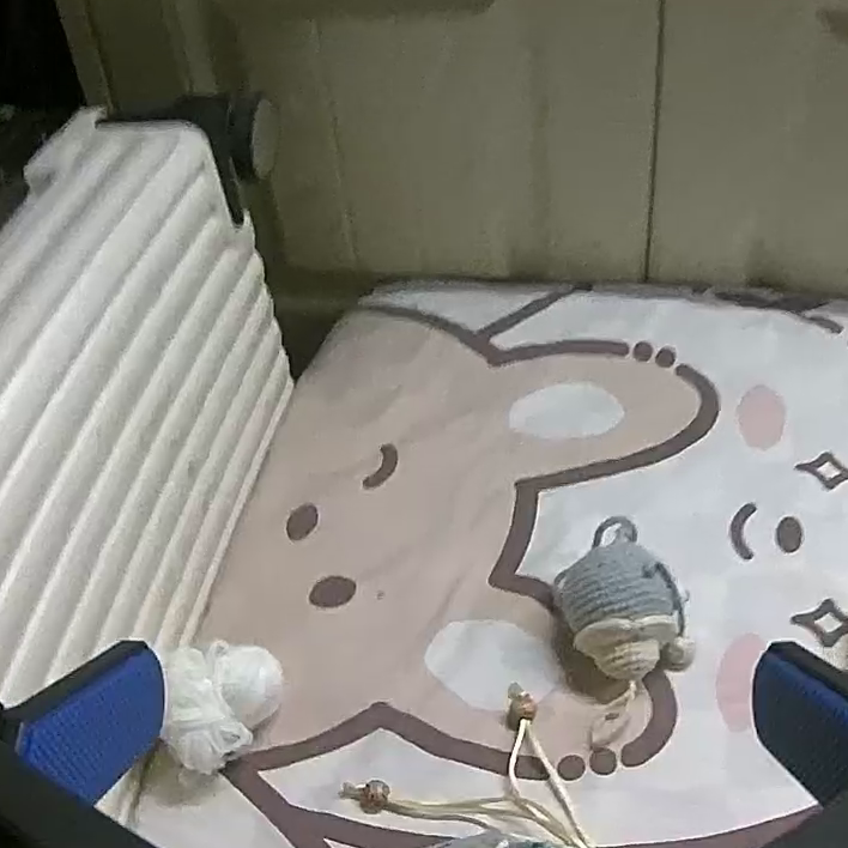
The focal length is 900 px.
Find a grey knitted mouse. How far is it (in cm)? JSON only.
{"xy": [623, 607], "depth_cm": 37.6}
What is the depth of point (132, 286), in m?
0.362
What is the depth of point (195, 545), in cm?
45.3
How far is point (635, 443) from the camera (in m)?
0.495
